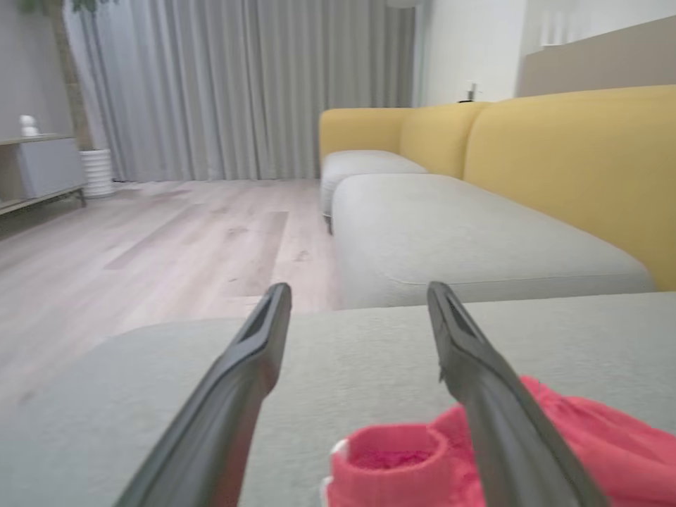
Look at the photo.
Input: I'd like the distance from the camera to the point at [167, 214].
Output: about 7.6 ft
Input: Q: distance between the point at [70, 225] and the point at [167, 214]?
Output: about 1.8 ft
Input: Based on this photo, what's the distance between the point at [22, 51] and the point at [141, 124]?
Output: about 3.4 ft
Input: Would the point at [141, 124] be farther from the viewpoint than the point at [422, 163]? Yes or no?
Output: yes
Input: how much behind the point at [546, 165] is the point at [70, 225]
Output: about 3.6 ft
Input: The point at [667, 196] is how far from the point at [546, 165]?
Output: about 1.3 ft
